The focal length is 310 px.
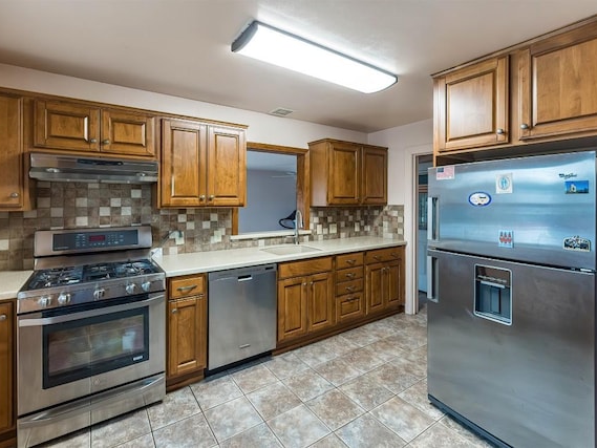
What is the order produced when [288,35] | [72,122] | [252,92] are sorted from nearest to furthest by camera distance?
[288,35]
[72,122]
[252,92]

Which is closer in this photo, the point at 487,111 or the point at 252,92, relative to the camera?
the point at 487,111

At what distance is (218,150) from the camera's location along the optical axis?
8.89ft

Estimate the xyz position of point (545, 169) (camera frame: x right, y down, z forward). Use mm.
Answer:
(1245, -276, 1577)

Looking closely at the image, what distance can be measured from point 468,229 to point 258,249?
201 centimetres

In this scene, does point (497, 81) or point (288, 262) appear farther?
point (288, 262)

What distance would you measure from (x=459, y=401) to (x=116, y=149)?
2.92 m

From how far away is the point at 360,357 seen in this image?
2811 millimetres

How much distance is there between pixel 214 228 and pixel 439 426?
7.88ft

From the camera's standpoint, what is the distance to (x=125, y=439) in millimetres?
1798

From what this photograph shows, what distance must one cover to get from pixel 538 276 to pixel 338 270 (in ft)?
5.91

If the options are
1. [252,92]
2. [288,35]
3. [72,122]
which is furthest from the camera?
[252,92]

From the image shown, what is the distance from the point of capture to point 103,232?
8.01ft

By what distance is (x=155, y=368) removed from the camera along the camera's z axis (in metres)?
2.12

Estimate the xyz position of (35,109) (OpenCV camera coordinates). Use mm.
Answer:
(-1747, -758, 1996)

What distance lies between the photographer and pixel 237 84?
100 inches

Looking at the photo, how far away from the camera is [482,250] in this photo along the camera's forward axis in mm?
1829

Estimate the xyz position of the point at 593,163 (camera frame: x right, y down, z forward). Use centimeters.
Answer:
(134, -28, 142)

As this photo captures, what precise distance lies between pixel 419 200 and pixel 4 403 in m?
4.27

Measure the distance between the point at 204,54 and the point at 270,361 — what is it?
98.2 inches

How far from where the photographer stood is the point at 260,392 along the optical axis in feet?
7.39

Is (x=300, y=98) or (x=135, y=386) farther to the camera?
(x=300, y=98)

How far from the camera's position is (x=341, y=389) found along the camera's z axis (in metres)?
2.31
